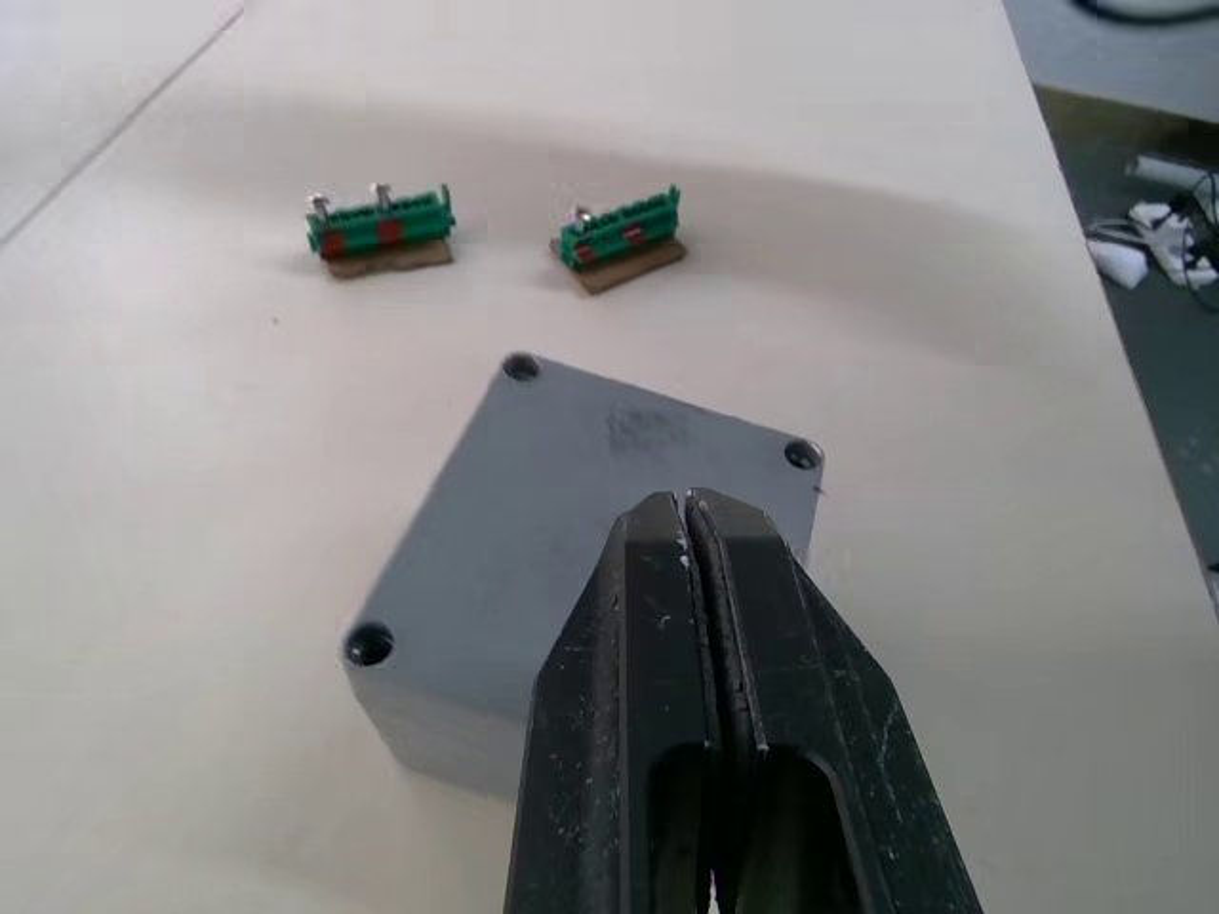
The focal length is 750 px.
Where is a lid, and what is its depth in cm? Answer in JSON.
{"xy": [574, 524], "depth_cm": 13.0}
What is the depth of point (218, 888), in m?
0.13
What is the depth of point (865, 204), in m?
0.28
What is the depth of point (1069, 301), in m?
0.27
